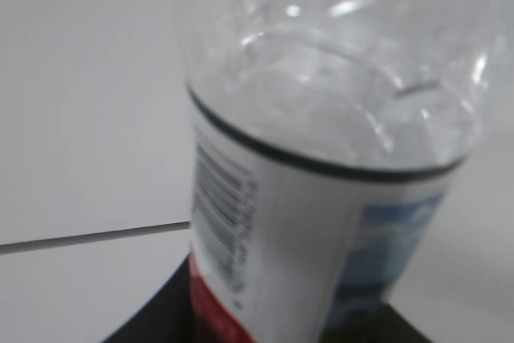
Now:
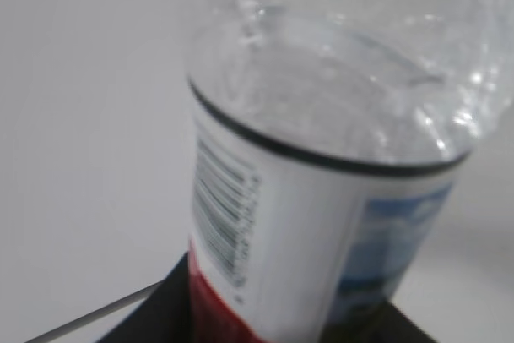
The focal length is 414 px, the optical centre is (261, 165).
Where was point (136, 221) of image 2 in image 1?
[75, 182]
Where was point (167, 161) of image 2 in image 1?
[128, 131]
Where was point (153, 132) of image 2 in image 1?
[124, 97]
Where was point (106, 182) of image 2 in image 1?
[58, 132]
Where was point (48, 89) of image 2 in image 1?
[28, 15]
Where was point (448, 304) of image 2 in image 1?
out of view
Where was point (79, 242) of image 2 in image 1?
[7, 185]
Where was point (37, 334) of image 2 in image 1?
out of view
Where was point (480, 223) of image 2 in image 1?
[414, 285]
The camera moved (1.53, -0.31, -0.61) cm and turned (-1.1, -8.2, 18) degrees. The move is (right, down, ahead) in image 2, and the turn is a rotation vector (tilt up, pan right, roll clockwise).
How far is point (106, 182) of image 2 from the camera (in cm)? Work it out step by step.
Match in image 1: (58, 132)
Lens distortion: small
With the camera's turn undone = (58, 132) rotated by (1.1, 8.2, -18) degrees = (125, 178)
Parallax in x = 125 - 106 = 19 px
Pixels from centre = 125 - 261 = -136 px
Depth = (focal length · move right - pixels from centre · move ahead) / parallax = (414 · 1.53 - (-136) · (-0.61)) / 19 = (633.42 - 82.96) / 19 = 550.46 / 19 = 29.0 cm
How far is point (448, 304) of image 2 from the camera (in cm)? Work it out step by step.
Match in image 1: out of view, so can't triangulate
Depth by eye ≈ 24.8 cm
